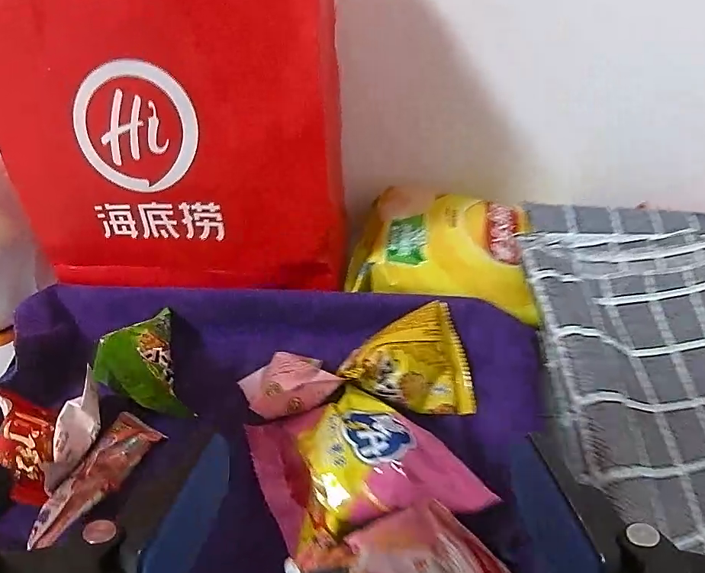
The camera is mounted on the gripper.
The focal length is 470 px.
Point (456, 420) sits 26.5 cm from the camera.
In the real scene, point (456, 420) and point (642, 70) are separated by 31.5 cm, point to point.
The distance from the camera to point (169, 7) is 18.7 cm.
